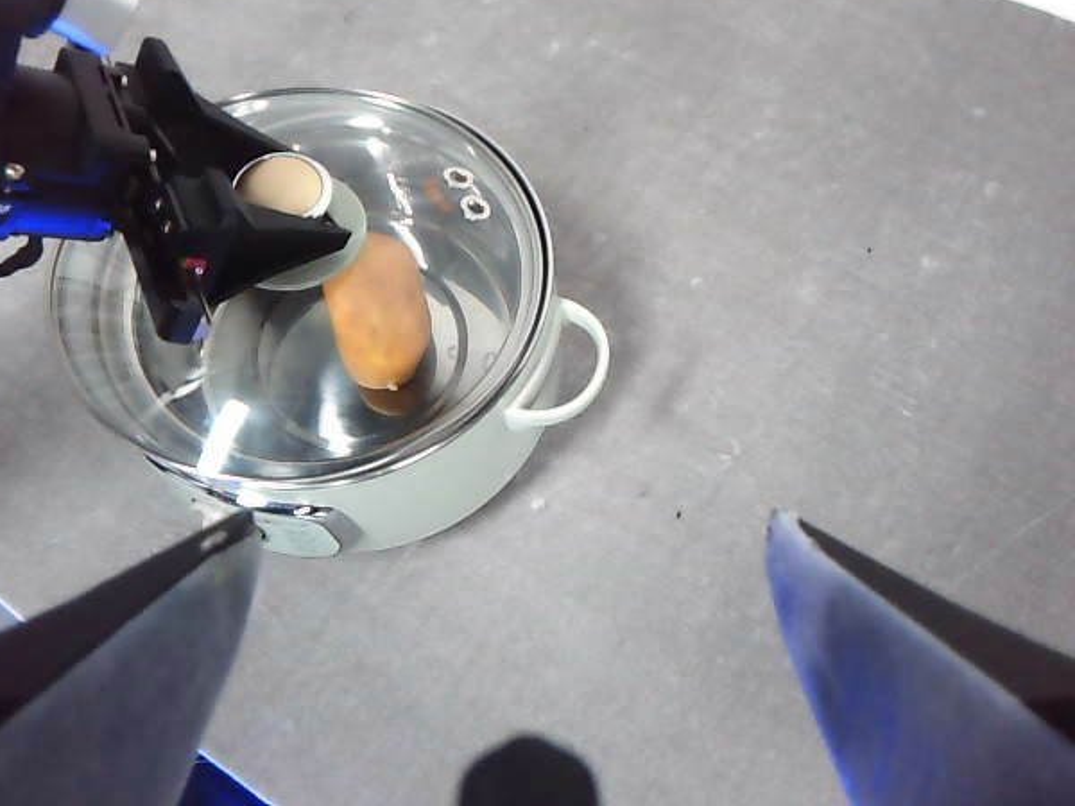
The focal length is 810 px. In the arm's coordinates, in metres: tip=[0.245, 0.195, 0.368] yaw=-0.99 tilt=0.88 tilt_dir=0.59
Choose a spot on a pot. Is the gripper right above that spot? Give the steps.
Pot: at (447, 484)
Spot straight below the gripper: (512, 733)
Offset right in the image ~ -0.035 m
Offset up in the image ~ 0.105 m
Image right, in the arm's axes = (cos(yaw), sin(yaw)) = (cos(-0.99), sin(-0.99)) = (0.549, -0.836)
Image up, in the arm's axes = (-sin(yaw), cos(yaw)) = (0.836, 0.549)
Move = offset right * image right + offset up * image up = -0.035 * (0.549, -0.836) + 0.105 * (0.836, 0.549) = (0.069, 0.087) m
Target = tip + move = (0.245, 0.195) + (0.069, 0.087) = (0.314, 0.282) m
Distance to move = sqrt(0.069**2 + 0.087**2) = 0.111 m
Lined up (within 0.02 m)? 0.111 >= 0.02, so no
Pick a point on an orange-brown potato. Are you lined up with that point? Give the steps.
Orange-brown potato: at (377, 316)
Spot straight below the gripper: (512, 733)
Offset right in the image ~ -0.076 m
Offset up in the image ~ 0.194 m
Image right, in the arm's axes = (cos(yaw), sin(yaw)) = (cos(-0.99), sin(-0.99)) = (0.549, -0.836)
Image up, in the arm's axes = (-sin(yaw), cos(yaw)) = (0.836, 0.549)
Move = offset right * image right + offset up * image up = -0.076 * (0.549, -0.836) + 0.194 * (0.836, 0.549) = (0.120, 0.170) m
Target = tip + move = (0.245, 0.195) + (0.120, 0.170) = (0.365, 0.365) m
Distance to move = sqrt(0.120**2 + 0.170**2) = 0.208 m
Lined up (within 0.02 m)? 0.208 >= 0.02, so no
